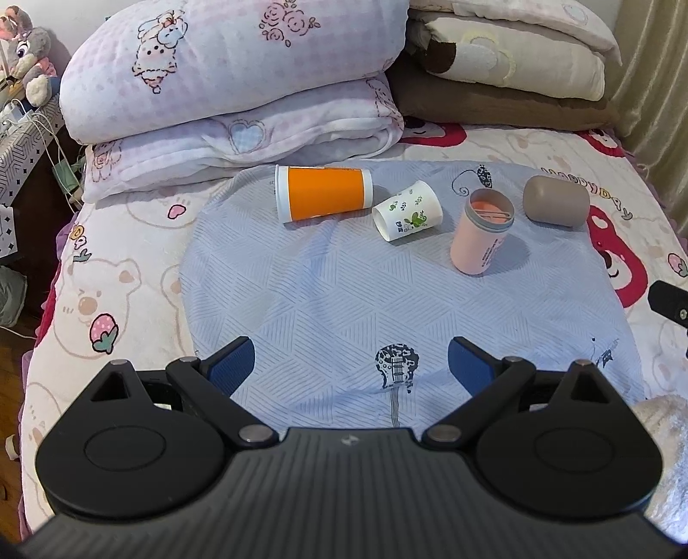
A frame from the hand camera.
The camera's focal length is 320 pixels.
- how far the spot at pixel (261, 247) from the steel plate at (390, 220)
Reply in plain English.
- I can't find the steel plate in this picture.
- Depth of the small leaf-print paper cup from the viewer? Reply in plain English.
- Approximately 0.41 m.
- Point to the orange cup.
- (323, 192)
